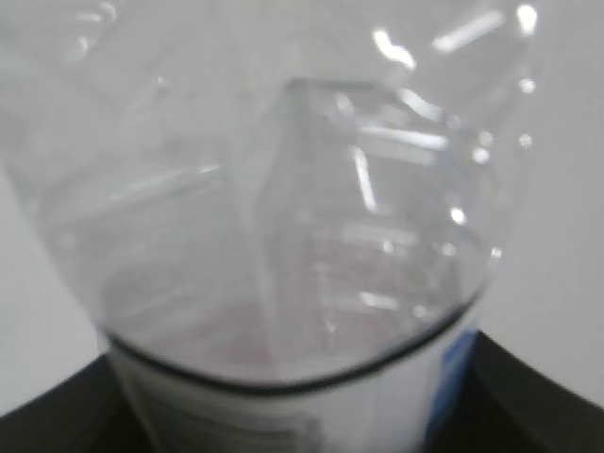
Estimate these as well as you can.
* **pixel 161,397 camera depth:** 3 inches
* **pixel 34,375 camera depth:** 11 inches
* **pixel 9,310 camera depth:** 11 inches
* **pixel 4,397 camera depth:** 10 inches
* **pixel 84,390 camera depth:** 3 inches
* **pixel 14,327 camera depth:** 11 inches
